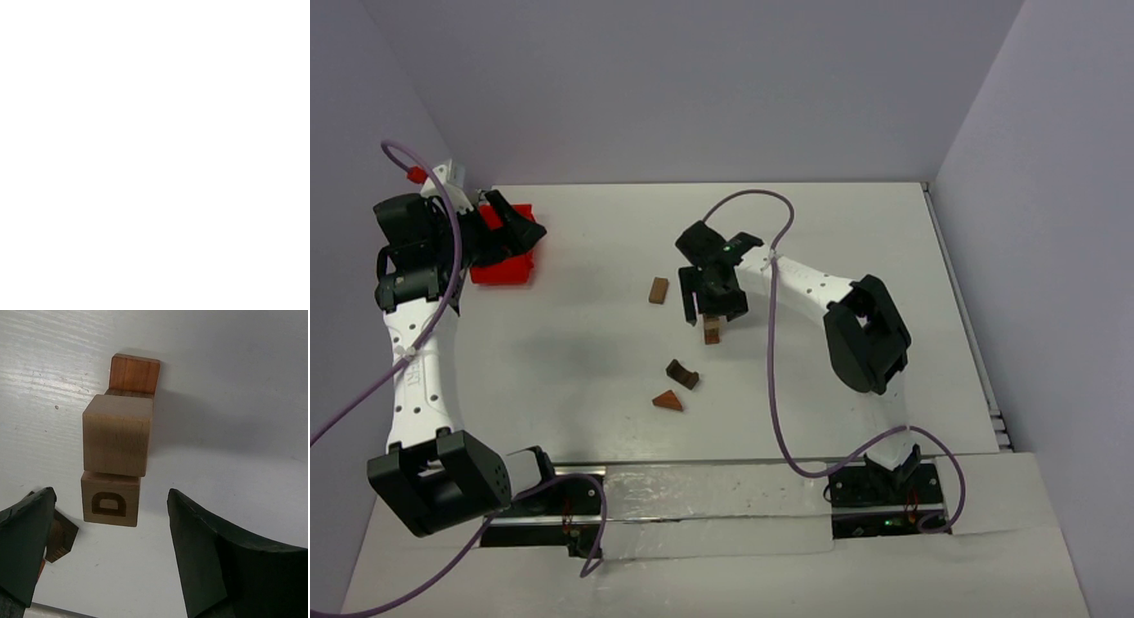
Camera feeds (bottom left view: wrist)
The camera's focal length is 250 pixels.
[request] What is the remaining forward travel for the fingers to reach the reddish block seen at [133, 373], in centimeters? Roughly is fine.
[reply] ~6 cm
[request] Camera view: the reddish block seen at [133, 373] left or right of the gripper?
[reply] right
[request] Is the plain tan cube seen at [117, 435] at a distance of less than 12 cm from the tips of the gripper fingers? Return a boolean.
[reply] true
